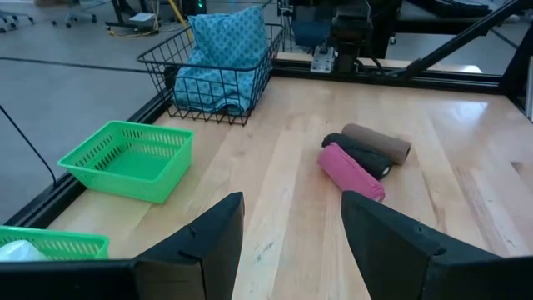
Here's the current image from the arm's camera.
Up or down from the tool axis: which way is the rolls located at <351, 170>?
Down
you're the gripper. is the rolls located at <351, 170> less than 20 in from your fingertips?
Yes
